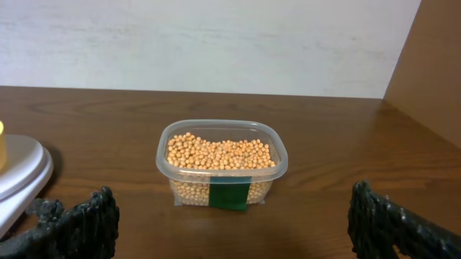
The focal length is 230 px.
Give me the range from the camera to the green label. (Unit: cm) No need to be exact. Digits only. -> 28
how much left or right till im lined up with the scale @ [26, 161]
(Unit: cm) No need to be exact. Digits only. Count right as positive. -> -25
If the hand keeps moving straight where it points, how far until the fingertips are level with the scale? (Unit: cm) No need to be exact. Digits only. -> 17
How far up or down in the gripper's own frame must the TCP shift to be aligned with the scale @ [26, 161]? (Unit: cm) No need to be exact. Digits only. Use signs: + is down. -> 9
